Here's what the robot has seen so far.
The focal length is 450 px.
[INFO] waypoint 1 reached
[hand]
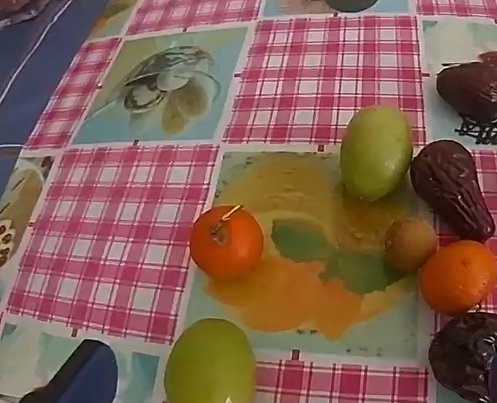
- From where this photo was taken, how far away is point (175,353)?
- 179mm.
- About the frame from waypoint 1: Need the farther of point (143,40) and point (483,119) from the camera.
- Point (143,40).
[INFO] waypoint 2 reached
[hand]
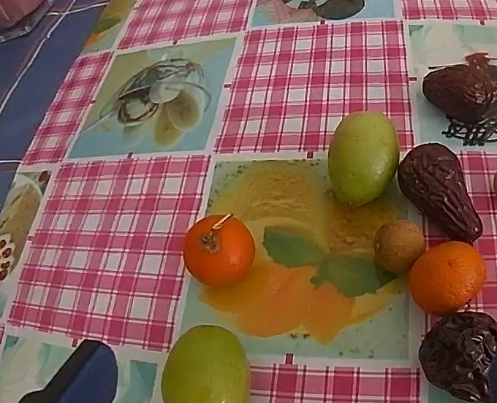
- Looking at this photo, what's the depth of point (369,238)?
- 219mm.
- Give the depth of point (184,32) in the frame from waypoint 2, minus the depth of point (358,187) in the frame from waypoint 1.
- 146mm.
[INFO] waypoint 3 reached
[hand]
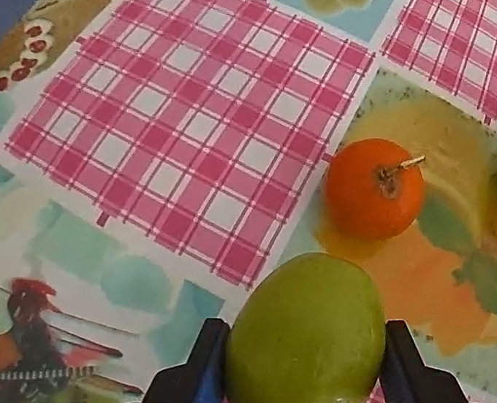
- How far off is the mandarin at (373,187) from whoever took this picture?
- 139mm.
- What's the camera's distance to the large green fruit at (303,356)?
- 91mm.
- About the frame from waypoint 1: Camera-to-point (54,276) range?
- 248mm.
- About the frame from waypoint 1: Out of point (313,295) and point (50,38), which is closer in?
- Point (313,295).
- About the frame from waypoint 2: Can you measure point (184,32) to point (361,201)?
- 228mm.
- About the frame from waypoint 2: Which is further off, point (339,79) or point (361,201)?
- Point (339,79).
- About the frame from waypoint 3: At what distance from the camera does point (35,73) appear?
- 183mm.
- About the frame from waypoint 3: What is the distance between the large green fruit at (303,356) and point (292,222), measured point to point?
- 76mm.
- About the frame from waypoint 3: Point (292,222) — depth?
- 163mm.
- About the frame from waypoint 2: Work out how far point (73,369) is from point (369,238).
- 166mm.
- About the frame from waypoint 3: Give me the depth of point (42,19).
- 194mm.
